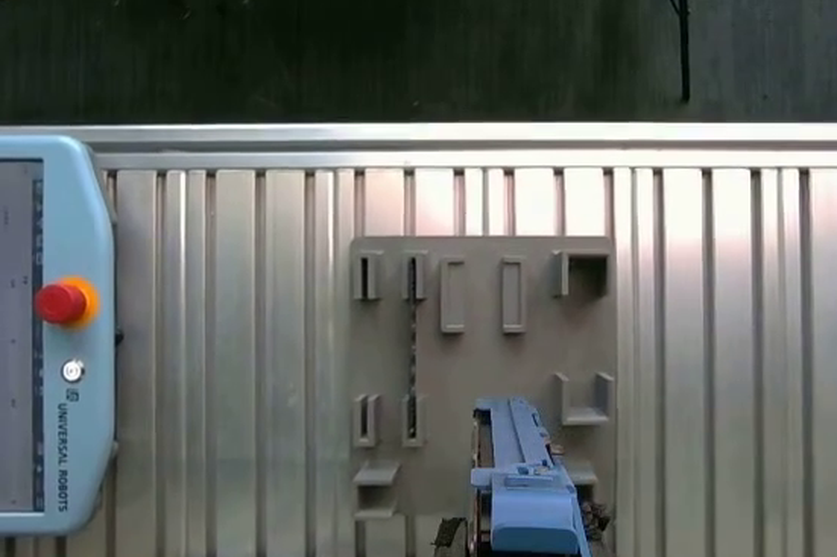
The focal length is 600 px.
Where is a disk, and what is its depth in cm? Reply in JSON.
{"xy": [521, 475], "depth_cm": 14.6}
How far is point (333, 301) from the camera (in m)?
0.47
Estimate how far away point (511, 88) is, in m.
1.30
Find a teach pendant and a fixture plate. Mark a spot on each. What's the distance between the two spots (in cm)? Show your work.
Teach pendant: pixel (50, 334), depth ≈ 43.2 cm
Fixture plate: pixel (483, 363), depth ≈ 46.6 cm
Offset across the image ≈ 31.5 cm
Depth offset = 46.6 - 43.2 = 3.4 cm
Distance = √(offset across the image² + depth offset²) = √(31.5² + 3.4²) = 31.7 cm
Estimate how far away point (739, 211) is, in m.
0.48
